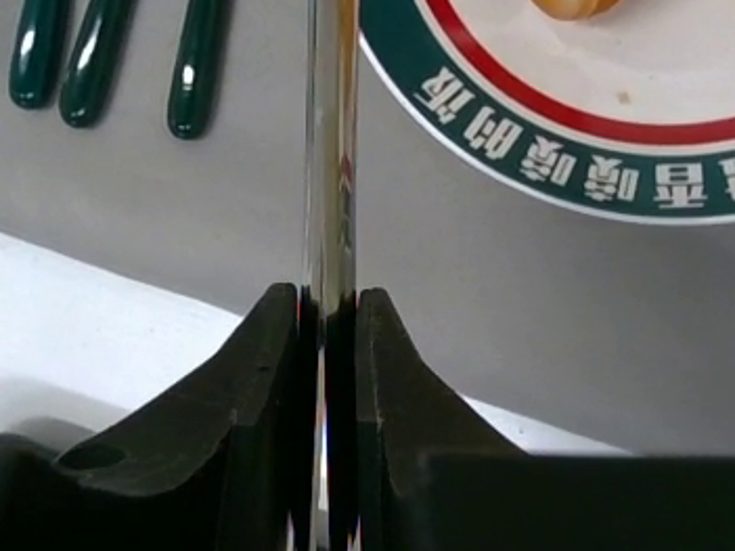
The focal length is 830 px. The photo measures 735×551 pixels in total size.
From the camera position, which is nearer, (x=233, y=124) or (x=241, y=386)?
(x=241, y=386)

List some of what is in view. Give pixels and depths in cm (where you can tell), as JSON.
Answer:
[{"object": "thin edge-on strip", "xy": [327, 19]}, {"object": "round plate", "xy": [616, 135], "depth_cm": 23.1}, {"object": "grey mat", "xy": [95, 168], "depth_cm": 29.7}]

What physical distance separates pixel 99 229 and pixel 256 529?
0.23 metres

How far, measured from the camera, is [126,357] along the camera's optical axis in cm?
31.8

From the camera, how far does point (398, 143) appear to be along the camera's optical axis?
260 mm

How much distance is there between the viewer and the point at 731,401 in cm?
24.1

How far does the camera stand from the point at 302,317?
13.9 cm

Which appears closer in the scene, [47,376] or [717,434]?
[717,434]

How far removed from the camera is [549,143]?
0.769ft

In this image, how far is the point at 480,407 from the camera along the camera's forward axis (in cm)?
27.5

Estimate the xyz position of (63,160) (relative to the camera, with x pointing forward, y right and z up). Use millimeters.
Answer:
(300, -112, 43)

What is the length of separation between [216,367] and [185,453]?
0.03m

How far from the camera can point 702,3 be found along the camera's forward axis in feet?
0.73

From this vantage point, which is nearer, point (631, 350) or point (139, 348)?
point (631, 350)

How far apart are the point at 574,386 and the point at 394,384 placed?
0.17m

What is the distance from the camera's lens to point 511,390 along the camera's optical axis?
0.26 meters

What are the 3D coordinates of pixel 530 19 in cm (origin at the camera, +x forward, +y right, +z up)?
(23.7, 4.8, 7.6)

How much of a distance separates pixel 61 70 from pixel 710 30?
0.22m
